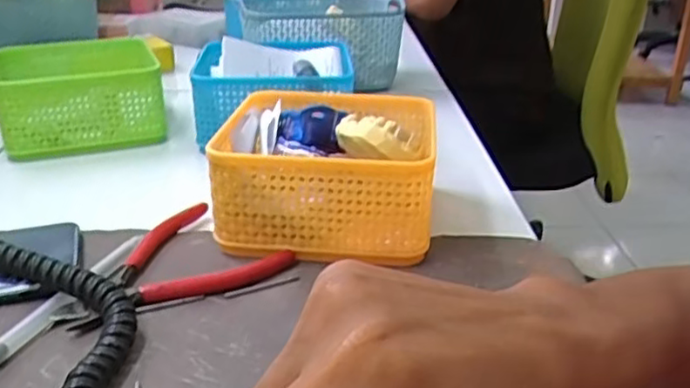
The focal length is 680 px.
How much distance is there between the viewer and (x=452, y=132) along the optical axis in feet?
1.951

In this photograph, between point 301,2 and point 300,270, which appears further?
point 301,2

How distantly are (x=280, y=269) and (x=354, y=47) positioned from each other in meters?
0.358

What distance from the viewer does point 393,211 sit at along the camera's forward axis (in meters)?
0.374

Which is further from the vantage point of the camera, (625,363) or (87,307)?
(87,307)

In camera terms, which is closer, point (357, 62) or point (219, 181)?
point (219, 181)

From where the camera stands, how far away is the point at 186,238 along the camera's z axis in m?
0.419

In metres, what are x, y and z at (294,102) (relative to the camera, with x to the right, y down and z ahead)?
(-0.037, -0.066, 0.489)

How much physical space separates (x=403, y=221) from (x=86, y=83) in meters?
0.296

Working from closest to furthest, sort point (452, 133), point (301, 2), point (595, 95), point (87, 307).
point (87, 307) → point (452, 133) → point (301, 2) → point (595, 95)

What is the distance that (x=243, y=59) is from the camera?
0.577m

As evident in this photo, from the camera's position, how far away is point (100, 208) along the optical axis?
564 mm

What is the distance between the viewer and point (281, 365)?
18.0 cm

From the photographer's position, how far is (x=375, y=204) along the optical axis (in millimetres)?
374

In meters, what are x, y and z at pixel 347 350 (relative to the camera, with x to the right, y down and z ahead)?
(0.001, 0.036, 0.156)

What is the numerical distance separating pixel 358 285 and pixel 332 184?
0.647 feet

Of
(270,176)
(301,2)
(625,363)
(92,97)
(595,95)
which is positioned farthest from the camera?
(595,95)

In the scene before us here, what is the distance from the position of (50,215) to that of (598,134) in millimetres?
1089

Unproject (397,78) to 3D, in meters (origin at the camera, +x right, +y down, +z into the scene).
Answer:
(0.057, -0.125, 0.736)

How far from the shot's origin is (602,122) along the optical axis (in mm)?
1338

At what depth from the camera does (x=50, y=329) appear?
1.088 feet

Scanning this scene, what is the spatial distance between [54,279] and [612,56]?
1.226 meters

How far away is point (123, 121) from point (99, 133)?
21mm
